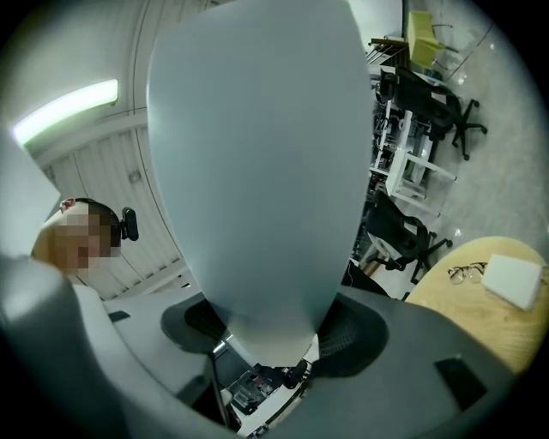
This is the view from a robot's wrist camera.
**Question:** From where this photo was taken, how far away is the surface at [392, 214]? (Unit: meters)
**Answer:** About 1.000 meters.

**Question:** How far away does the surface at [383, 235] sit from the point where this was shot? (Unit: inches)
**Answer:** About 37.6 inches.

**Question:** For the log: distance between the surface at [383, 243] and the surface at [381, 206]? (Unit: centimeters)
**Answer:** About 37.1 centimeters.

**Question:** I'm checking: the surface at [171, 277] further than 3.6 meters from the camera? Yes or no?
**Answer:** No.

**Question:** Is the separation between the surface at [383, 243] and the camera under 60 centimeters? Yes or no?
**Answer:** No.

